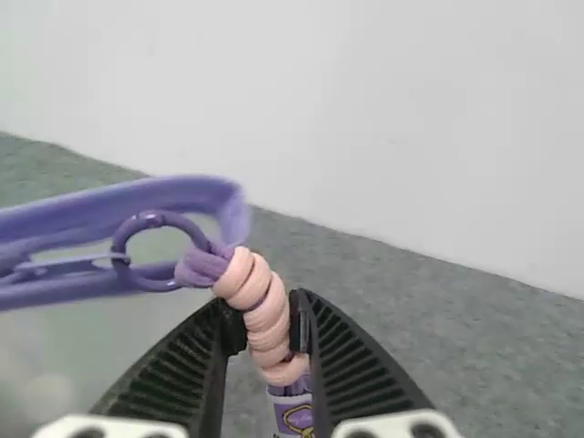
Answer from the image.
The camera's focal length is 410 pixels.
### The spot at (210, 124) closer than the spot at (6, 389)?
No

### Between the spot at (420, 151) and the spot at (342, 421), what's the distance? Reply in plain English.
Just about 43.6 centimetres.

### Is the spot at (129, 342) more distant from the camera than 20 centimetres?
Yes

### The spot at (342, 421) and the spot at (314, 207): which of them is farther from the lens? Reply in plain English.
The spot at (314, 207) is deeper.

